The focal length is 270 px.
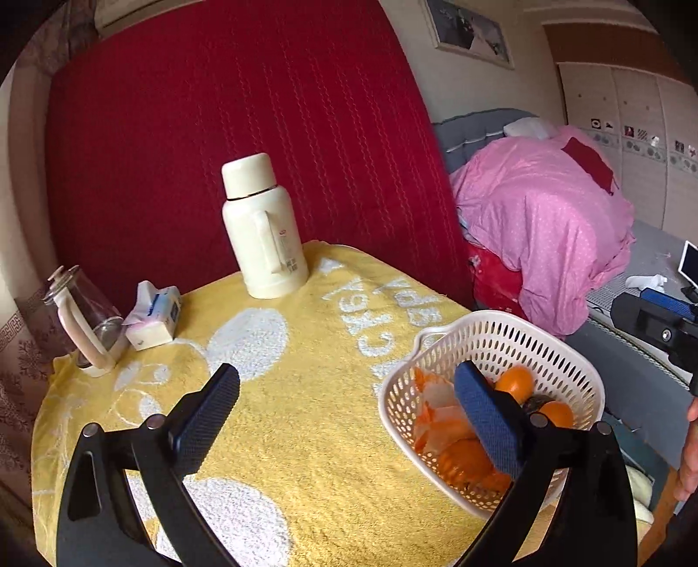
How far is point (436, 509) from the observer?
0.152 metres

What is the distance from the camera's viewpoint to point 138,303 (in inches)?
16.55

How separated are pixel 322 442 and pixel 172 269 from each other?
89.5 centimetres

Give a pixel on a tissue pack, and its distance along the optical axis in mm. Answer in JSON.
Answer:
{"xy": [153, 323], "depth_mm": 374}

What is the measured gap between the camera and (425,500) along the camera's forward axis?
161mm

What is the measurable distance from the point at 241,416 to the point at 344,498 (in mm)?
150

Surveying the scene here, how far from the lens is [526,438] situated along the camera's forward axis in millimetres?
58

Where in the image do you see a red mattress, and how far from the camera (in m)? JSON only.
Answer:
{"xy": [244, 131], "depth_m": 0.824}

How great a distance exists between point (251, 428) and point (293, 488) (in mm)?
86

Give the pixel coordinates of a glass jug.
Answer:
[83,323]

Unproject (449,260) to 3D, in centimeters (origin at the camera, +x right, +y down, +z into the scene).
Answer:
(49.2, -12.9, 120.4)

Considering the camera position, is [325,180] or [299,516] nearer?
[299,516]

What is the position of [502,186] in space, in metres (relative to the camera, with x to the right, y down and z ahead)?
(0.729, -0.475, 1.036)

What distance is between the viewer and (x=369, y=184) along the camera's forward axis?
3.339 ft

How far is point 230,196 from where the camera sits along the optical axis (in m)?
0.398

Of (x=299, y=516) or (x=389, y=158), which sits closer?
(x=299, y=516)

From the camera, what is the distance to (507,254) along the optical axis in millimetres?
1033

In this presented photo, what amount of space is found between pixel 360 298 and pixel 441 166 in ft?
3.283

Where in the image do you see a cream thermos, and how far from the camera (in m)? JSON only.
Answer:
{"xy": [262, 231], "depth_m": 0.379}

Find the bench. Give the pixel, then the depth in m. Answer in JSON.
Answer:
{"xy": [306, 436], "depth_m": 0.237}

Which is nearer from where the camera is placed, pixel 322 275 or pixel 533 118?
pixel 322 275

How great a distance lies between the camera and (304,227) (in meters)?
0.971
